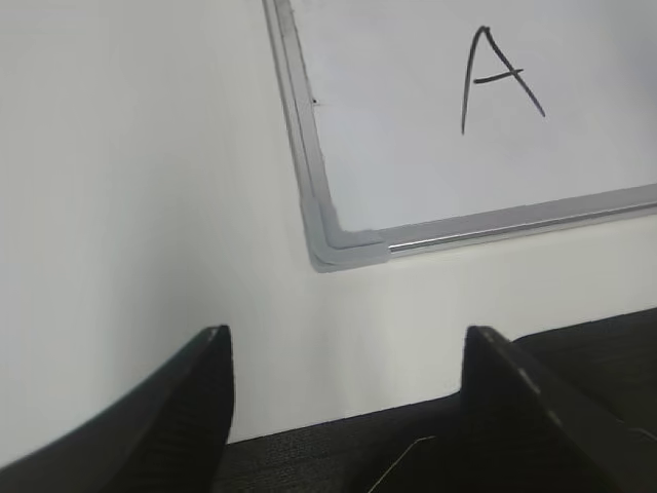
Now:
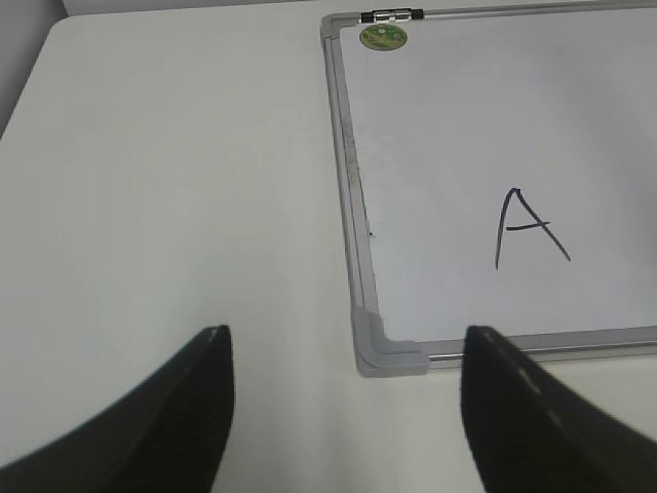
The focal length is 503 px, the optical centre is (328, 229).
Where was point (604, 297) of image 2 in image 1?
[579, 157]
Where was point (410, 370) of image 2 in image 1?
[369, 263]
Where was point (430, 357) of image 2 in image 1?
[391, 248]
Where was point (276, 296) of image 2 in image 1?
[208, 189]
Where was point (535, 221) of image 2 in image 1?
[506, 69]
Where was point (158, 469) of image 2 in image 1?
on the gripper
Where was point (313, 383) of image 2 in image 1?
[263, 288]
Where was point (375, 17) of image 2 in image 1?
out of view
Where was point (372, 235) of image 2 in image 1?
[316, 103]
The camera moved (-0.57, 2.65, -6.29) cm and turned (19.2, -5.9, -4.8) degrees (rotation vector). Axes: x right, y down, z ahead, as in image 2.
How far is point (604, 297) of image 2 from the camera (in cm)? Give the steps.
Same point in image 1: (579, 157)
Lens distortion: small
With the camera's turn undone = (579, 157) rotated by (-19.2, 5.9, 4.8) degrees = (651, 354)
Parallax in y = 354 - 297 = 57 px
Pixels from centre = 354 - 229 = 125 px
Depth = (focal length × move down - pixels from centre × move ahead) / parallax = (503 × 2.65 - 125 × (-6.29)) / 57 = (1332.95 - (-786.25)) / 57 = 2119.2 / 57 = 37.2 cm
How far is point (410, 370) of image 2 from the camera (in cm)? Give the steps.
Same point in image 1: (369, 263)
Lens distortion: small
With the camera's turn undone = (369, 263) rotated by (-19.2, 5.9, 4.8) degrees = (417, 451)
Parallax in y = 451 - 370 = 81 px
Pixels from centre = 451 - 229 = 222 px
Depth = (focal length × move down - pixels from centre × move ahead) / parallax = (503 × 2.65 - 222 × (-6.29)) / 81 = (1332.95 - (-1396.38)) / 81 = 2729.33 / 81 = 33.7 cm
